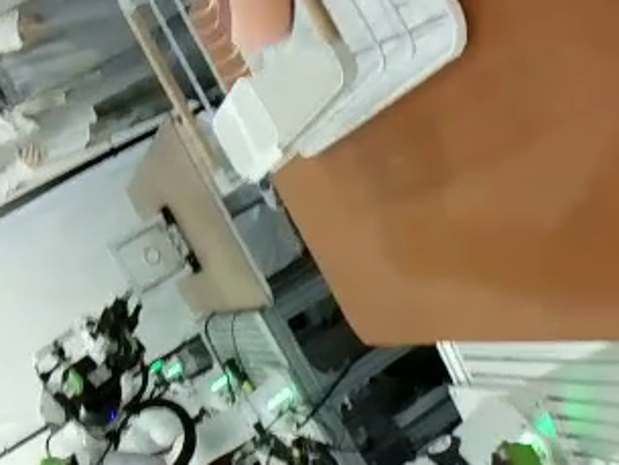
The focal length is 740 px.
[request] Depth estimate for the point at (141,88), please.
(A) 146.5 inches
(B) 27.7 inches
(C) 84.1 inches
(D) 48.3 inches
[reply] (C) 84.1 inches
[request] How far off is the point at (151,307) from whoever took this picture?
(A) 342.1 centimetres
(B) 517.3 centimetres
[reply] (A) 342.1 centimetres
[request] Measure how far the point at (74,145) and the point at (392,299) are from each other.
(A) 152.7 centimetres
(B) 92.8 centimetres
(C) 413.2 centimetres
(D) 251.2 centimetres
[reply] (A) 152.7 centimetres
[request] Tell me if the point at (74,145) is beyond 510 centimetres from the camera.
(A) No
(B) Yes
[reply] (A) No
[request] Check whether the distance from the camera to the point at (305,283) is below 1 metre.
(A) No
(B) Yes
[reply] (A) No
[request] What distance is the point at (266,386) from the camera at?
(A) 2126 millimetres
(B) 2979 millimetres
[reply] (A) 2126 millimetres
